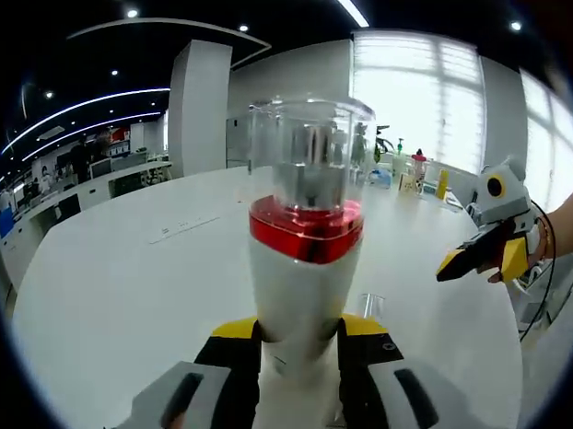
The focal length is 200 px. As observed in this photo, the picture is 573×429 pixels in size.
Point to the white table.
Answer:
(120, 283)

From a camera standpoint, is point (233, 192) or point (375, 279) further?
point (233, 192)

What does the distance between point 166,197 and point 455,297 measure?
73.2 cm

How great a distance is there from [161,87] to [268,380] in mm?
4726

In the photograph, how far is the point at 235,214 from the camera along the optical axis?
1.329 ft

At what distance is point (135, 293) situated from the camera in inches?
6.76

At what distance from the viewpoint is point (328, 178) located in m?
0.05

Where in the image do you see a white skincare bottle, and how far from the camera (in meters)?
(301, 272), 0.058 meters

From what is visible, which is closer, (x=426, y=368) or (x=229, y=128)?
(x=426, y=368)

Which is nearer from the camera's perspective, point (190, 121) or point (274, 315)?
point (274, 315)

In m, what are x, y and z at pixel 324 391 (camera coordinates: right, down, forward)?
(0.026, 0.128, 0.095)

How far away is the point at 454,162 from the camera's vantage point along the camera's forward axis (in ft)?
4.73

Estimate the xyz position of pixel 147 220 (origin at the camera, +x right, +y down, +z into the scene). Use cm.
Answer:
(-32.6, 0.7, 37.3)

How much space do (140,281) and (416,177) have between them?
2.932ft

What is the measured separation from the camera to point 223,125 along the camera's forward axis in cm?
244.8

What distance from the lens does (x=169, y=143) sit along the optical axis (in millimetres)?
2347

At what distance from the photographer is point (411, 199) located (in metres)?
0.60

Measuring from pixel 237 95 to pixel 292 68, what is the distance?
4.051ft

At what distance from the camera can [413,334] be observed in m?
0.13
